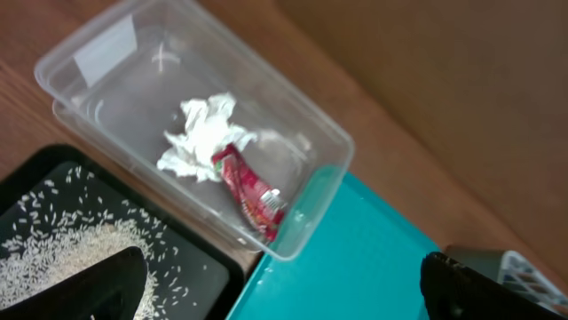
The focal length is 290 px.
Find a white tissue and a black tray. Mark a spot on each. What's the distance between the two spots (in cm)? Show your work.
White tissue: pixel (209, 133), depth ~ 36.1 cm
Black tray: pixel (56, 159), depth ~ 33.2 cm
Offset in the image plane ~ 17.5 cm
Depth offset = 36.1 - 33.2 = 2.9 cm
Straight-line distance = sqrt(offset in the image plane**2 + depth offset**2) = sqrt(17.5**2 + 2.9**2) = 17.7 cm
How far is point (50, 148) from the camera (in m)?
0.330
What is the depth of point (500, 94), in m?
0.432
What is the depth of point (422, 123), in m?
0.558
